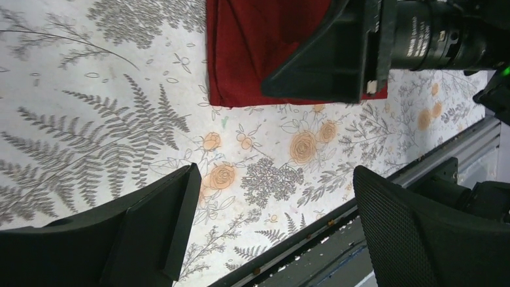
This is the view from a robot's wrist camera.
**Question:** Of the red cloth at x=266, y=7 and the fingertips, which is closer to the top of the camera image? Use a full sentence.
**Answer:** The red cloth at x=266, y=7 is closer to the top edge than the fingertips.

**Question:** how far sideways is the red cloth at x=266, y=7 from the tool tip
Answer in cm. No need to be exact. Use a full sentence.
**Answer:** To line the gripper up with the red cloth at x=266, y=7, it needs to move 1 centimeter to the left.

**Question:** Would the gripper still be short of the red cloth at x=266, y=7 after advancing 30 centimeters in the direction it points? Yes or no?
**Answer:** no

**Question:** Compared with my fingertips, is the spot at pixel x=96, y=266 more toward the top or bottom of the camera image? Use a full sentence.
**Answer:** The spot at pixel x=96, y=266 is nearer the bottom of the camera image than the fingertips.

